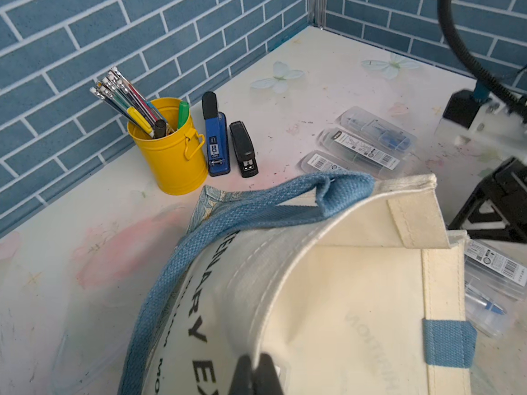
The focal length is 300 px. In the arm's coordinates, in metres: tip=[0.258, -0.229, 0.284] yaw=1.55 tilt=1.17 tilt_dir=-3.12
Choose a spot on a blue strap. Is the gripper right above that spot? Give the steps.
Blue strap: pixel (449, 337)
Spot straight below the gripper: (254, 358)
Error right in the image ≈ 0.128 m
Error up in the image ≈ 0.041 m
Image right, in the arm's axes = (cos(yaw), sin(yaw)) = (cos(1.55), sin(1.55)) = (0.021, 1.000)
Image up, in the arm's axes = (-sin(yaw), cos(yaw)) = (-1.000, 0.021)
Move = error right · image right + error up · image up = 0.128 · (0.021, 1.000) + 0.041 · (-1.000, 0.021) = (-0.038, 0.129) m
Goal = tip + move = (0.258, -0.229) + (-0.038, 0.129) = (0.220, -0.100) m
Length of the move = √((-0.038)² + 0.129²) = 0.134 m
Lined up (within 0.02 m)? 0.134 ≥ 0.02, so no
